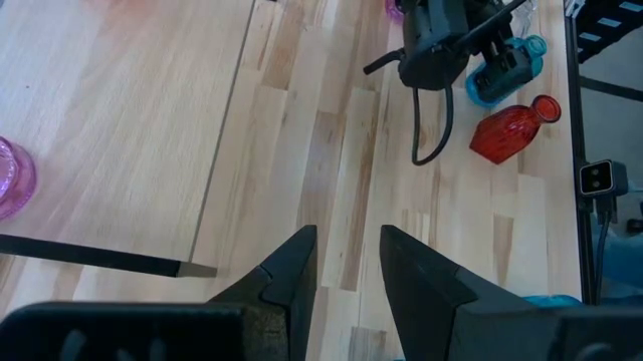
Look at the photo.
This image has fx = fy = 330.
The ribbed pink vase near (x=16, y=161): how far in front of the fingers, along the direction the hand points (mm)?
The approach depth from the fingertips to the ribbed pink vase near (x=16, y=161) is about 120 millimeters.
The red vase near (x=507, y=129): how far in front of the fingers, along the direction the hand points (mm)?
The approach depth from the fingertips to the red vase near (x=507, y=129) is about 327 millimeters.
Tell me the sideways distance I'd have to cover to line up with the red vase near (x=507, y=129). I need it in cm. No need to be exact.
With respect to the gripper tips, the lateral displacement of the red vase near (x=507, y=129) is 23 centimeters right.
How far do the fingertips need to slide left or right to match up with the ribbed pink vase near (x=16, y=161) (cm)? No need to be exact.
Centering the tool tip on the ribbed pink vase near (x=16, y=161) calls for a sideways translation of 23 centimeters left.
